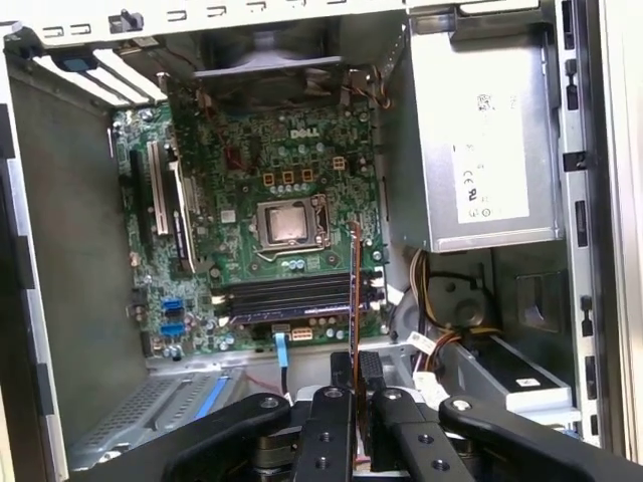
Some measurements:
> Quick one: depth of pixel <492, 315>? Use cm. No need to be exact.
Roughly 39 centimetres
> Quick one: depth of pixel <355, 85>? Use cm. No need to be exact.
Roughly 34 centimetres
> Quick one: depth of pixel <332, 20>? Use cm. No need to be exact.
Roughly 22 centimetres
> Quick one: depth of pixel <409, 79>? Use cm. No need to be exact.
Roughly 24 centimetres
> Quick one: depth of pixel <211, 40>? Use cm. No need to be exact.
Roughly 23 centimetres
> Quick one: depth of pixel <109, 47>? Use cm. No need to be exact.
Roughly 24 centimetres
